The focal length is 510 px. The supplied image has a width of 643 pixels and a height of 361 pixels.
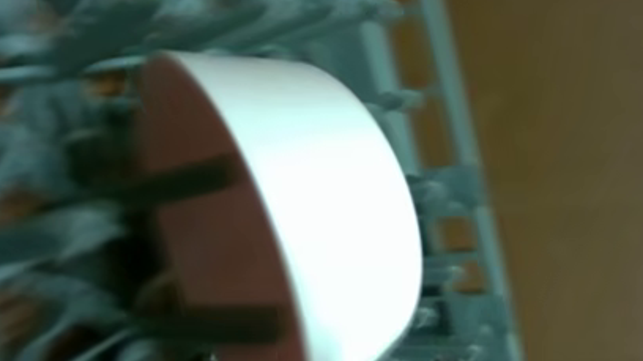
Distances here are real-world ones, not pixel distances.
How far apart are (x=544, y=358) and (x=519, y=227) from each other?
0.152 metres

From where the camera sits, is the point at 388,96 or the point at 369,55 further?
the point at 369,55

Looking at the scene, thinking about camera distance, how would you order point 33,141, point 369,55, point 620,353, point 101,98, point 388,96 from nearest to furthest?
point 33,141
point 101,98
point 388,96
point 369,55
point 620,353

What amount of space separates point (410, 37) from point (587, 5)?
0.185m

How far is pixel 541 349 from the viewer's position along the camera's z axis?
0.534 meters

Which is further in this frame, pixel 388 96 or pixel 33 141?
pixel 388 96

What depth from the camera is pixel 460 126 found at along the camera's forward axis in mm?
330

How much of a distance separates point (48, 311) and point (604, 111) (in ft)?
1.430

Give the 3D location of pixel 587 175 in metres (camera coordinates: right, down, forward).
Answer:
(0.239, -0.004, 0.458)

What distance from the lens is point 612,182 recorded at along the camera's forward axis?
45.0 cm

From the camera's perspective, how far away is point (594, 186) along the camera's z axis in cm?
45.8

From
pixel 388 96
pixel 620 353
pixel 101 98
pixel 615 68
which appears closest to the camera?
pixel 101 98

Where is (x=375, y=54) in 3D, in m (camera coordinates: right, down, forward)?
(0.035, -0.082, 0.337)

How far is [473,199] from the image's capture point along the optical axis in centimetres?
34.0

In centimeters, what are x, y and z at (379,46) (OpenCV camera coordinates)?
(3.8, -8.7, 33.7)

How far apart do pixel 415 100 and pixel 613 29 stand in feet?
0.673

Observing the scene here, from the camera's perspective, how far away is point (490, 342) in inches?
14.19

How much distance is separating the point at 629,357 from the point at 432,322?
10.12 inches

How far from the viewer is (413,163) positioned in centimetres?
34.8

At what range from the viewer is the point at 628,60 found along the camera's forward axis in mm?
415

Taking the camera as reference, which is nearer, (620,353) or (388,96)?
(388,96)

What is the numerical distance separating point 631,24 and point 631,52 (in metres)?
0.022

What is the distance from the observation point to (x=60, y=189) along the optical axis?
0.645ft
